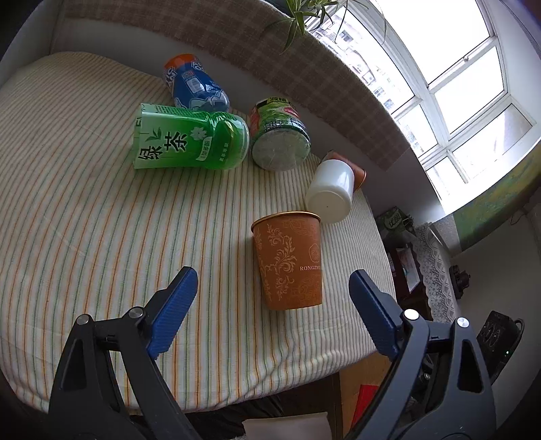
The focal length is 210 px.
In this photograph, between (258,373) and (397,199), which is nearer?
(258,373)

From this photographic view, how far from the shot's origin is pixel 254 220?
251mm

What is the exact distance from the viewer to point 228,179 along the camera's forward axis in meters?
0.25

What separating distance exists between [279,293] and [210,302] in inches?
2.44

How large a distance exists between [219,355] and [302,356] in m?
0.10

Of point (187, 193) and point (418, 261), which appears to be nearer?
point (187, 193)

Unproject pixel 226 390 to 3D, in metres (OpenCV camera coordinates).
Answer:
(-0.038, 0.151, 0.130)

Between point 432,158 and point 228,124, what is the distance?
224.7 cm

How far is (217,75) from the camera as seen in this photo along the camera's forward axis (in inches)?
12.64

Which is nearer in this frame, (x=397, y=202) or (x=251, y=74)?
(x=251, y=74)

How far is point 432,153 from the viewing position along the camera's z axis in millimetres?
1572

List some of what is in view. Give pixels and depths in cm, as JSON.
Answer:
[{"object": "blue bottle", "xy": [194, 84], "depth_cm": 20.8}]

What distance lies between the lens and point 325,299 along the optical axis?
0.26m

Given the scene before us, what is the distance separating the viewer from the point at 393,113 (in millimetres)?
1248

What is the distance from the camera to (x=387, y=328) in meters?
0.07

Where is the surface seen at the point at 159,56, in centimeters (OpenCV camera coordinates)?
(-20.4, -29.2, 25.8)

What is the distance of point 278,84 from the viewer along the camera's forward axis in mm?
350

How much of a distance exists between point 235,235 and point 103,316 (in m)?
0.16
